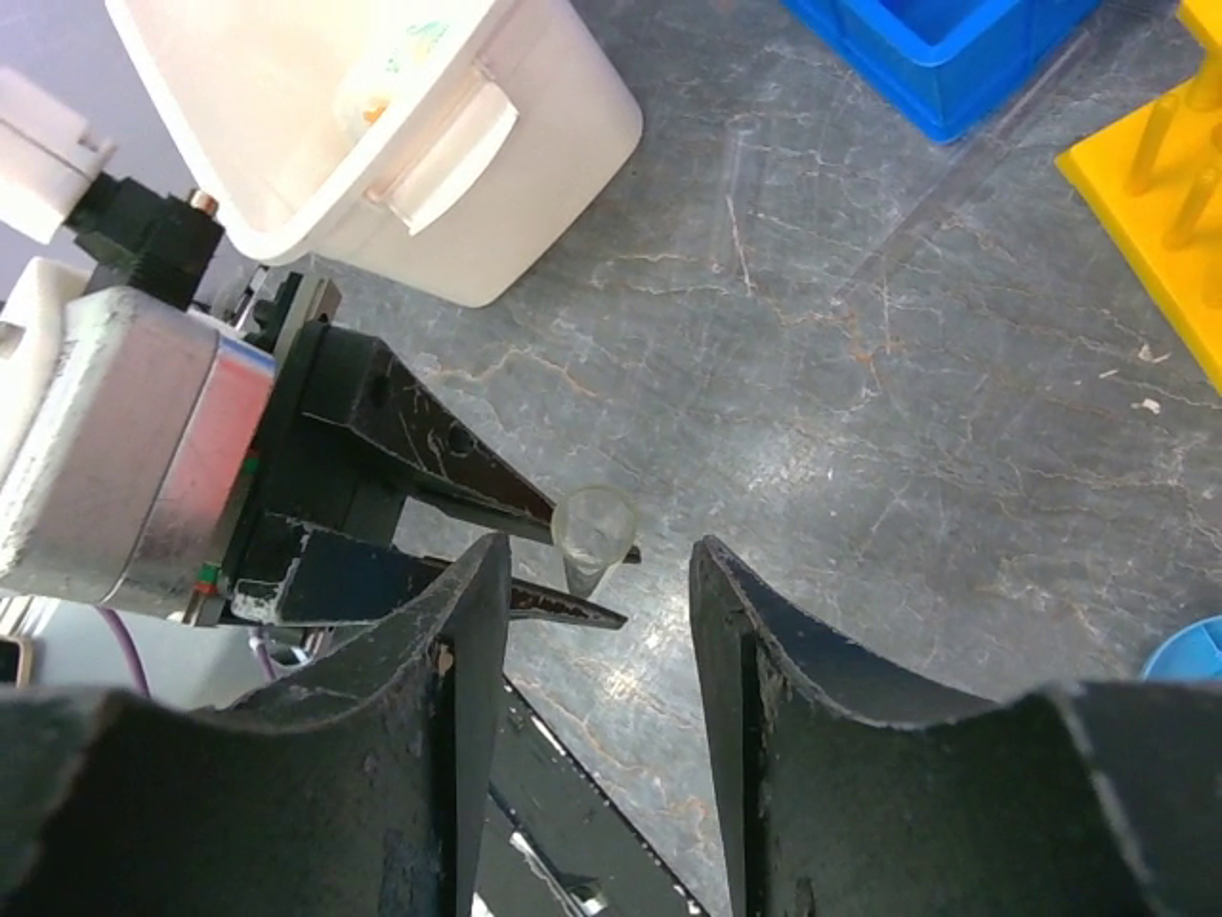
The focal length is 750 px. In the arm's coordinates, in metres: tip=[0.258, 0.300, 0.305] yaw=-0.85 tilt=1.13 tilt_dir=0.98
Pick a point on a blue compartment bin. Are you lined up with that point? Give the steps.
Blue compartment bin: at (948, 58)
Spot straight below the gripper: (856, 576)
Offset right in the picture: about 0.071 m
Offset up in the picture: about 0.224 m
Picture right, in the arm's axes = (cos(yaw), sin(yaw)) = (cos(-0.85), sin(-0.85)) = (0.660, -0.751)
Picture up, in the arm's axes = (-sin(yaw), cos(yaw)) = (0.751, 0.660)
Move = offset right * picture right + offset up * picture up = 0.071 * (0.660, -0.751) + 0.224 * (0.751, 0.660) = (0.215, 0.095) m
Goal = tip + move = (0.258, 0.300) + (0.215, 0.095) = (0.473, 0.395) m
Length of the move = sqrt(0.215^2 + 0.095^2) = 0.235 m
Lined up (within 0.02 m)? 0.235 >= 0.02, so no
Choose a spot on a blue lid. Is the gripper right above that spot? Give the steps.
Blue lid: at (1190, 658)
Spot straight below the gripper: (856, 576)
Offset right in the picture: about 0.140 m
Offset up in the picture: about -0.039 m
Picture right, in the arm's axes = (cos(yaw), sin(yaw)) = (cos(-0.85), sin(-0.85)) = (0.660, -0.751)
Picture up, in the arm's axes = (-sin(yaw), cos(yaw)) = (0.751, 0.660)
Move = offset right * picture right + offset up * picture up = 0.140 * (0.660, -0.751) + (-0.039) * (0.751, 0.660) = (0.063, -0.131) m
Goal = tip + move = (0.258, 0.300) + (0.063, -0.131) = (0.321, 0.169) m
Length of the move = sqrt(0.063^2 + (-0.131)^2) = 0.145 m
Lined up (within 0.02 m)? 0.145 >= 0.02, so no
